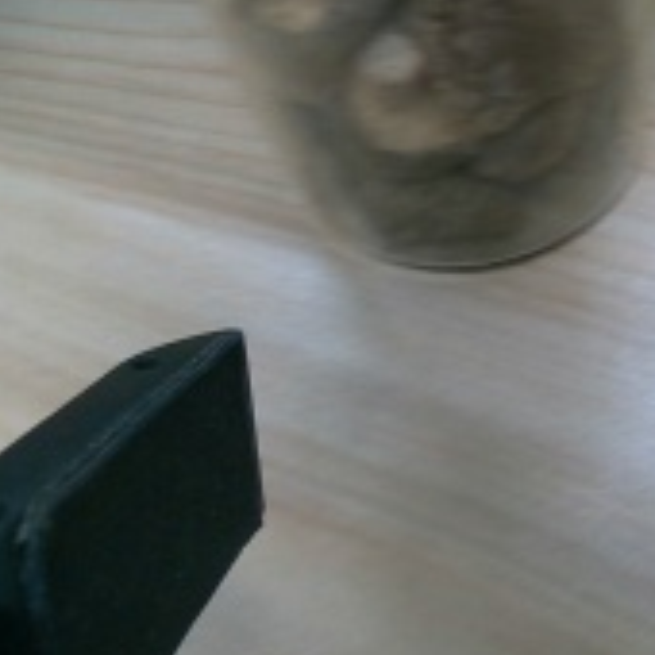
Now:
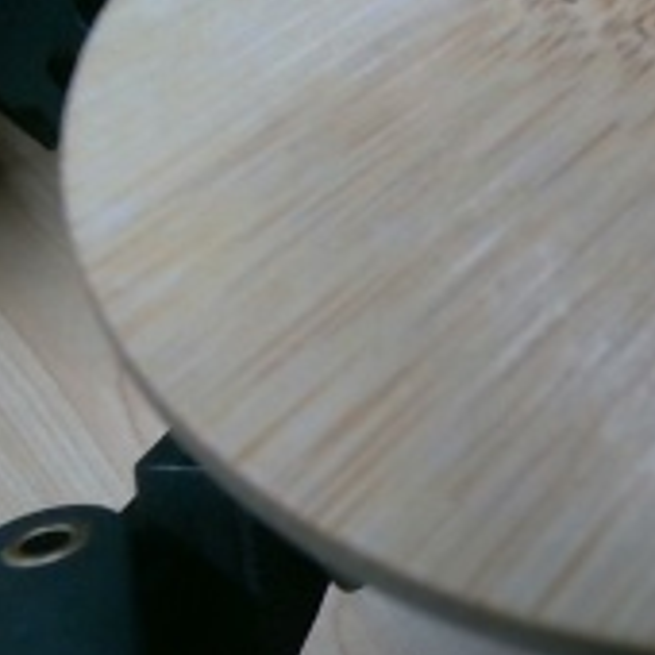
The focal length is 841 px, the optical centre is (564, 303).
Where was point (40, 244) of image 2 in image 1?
out of view
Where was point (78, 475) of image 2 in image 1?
out of view
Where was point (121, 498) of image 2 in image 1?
out of view
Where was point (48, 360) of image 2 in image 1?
out of view
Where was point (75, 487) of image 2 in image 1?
out of view
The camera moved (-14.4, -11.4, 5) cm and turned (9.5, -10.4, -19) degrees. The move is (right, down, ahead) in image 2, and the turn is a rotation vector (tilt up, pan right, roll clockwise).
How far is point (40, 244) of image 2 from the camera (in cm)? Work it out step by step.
Match in image 1: out of view, so can't triangulate
Depth by eye ≈ 20.5 cm
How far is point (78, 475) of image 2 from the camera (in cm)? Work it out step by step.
Match in image 1: out of view, so can't triangulate
Depth by eye ≈ 16.6 cm
